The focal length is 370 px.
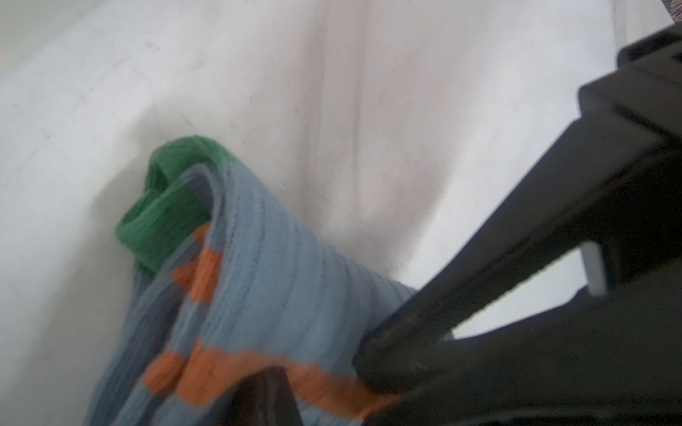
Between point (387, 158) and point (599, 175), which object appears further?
point (387, 158)

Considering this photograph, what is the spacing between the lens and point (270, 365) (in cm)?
8.7

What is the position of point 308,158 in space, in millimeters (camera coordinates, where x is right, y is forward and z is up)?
(-13, 134, 19)

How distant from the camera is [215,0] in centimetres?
11.7

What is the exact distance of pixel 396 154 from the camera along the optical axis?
0.528 ft

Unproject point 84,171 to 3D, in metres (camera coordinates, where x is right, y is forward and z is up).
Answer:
(-0.069, 0.088, 0.010)

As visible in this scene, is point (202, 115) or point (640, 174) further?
point (202, 115)

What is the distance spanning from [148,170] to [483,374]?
89mm

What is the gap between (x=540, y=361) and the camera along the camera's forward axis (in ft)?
0.241

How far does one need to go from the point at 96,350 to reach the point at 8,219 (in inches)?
1.49

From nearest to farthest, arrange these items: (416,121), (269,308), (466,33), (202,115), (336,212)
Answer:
(269,308) → (202,115) → (336,212) → (416,121) → (466,33)

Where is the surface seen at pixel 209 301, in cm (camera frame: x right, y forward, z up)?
(-2.6, 7.1, -1.6)

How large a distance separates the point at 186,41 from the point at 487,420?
0.391ft

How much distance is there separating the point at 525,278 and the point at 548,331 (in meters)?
0.019

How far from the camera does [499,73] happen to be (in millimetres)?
217

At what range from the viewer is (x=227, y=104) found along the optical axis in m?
0.116

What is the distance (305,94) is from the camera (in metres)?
0.136

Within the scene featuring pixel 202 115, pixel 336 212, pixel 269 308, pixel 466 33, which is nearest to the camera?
pixel 269 308

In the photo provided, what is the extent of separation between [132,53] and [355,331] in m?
0.099

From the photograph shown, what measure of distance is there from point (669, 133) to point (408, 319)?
0.060 m

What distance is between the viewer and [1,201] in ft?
0.251

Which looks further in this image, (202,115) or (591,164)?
(202,115)

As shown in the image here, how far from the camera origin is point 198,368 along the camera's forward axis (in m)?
0.069
